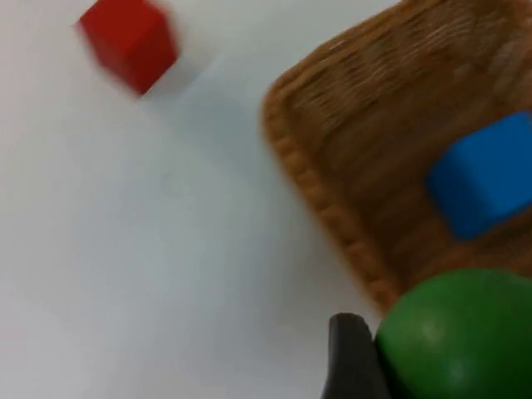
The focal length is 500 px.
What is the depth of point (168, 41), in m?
0.370
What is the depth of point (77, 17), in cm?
41.0
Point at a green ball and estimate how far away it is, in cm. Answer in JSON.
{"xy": [453, 340], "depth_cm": 9.4}
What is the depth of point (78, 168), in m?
0.366
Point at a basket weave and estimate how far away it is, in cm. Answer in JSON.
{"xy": [359, 120], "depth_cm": 35.7}
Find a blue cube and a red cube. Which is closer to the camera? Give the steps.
Blue cube: at (479, 183), depth ≈ 28.3 cm
Red cube: at (128, 33), depth ≈ 34.2 cm
Comparison: 28.3 < 34.2
Closer: blue cube
